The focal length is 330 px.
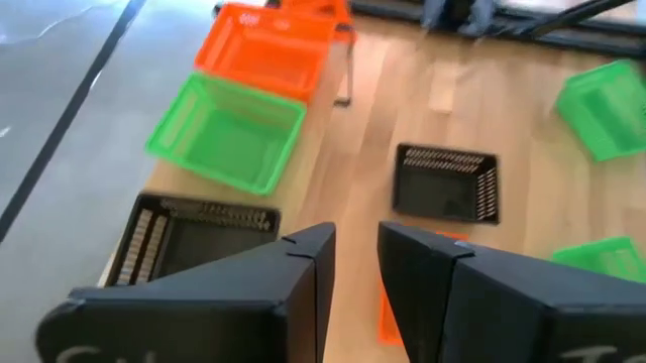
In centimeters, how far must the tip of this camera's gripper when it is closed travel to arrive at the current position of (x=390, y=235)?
1.5

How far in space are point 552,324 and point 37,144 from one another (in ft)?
7.249

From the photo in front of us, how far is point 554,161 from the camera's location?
21.85 inches

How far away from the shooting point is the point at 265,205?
39.3cm

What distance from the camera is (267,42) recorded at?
47.7cm

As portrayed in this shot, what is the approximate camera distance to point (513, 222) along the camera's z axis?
52.1 centimetres

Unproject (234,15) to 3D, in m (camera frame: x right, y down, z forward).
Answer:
(-0.129, -0.240, 0.459)

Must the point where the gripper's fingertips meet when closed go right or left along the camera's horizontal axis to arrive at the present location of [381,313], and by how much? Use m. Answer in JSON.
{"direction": "right", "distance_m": 0.063}

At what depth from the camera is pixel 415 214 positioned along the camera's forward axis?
50.3 cm

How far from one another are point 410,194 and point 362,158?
0.333 feet

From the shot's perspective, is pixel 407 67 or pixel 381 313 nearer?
pixel 381 313

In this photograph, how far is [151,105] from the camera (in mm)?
1702

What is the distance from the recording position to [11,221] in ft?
4.885

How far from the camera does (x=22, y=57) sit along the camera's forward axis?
187.2cm

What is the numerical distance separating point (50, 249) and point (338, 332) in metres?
1.561

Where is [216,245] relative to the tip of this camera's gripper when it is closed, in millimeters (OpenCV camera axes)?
(-136, 50, 266)

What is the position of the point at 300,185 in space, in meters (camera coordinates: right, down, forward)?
(-0.031, -0.001, 0.401)

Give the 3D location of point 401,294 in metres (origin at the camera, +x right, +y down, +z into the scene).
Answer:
(0.018, 0.027, 0.080)

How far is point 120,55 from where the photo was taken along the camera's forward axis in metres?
1.847

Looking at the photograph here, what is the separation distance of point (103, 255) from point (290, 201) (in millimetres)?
1400

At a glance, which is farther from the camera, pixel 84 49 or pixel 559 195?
pixel 84 49

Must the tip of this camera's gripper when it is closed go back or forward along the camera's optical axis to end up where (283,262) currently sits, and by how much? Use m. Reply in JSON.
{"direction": "back", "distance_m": 0.045}

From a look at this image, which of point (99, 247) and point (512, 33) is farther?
point (99, 247)

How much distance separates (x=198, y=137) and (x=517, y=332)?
1.439 ft

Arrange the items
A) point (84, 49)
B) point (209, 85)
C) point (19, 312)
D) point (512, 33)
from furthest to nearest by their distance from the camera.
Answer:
point (84, 49), point (19, 312), point (512, 33), point (209, 85)

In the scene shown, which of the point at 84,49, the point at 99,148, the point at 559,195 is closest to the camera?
the point at 559,195

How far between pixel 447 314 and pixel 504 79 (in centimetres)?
68.6
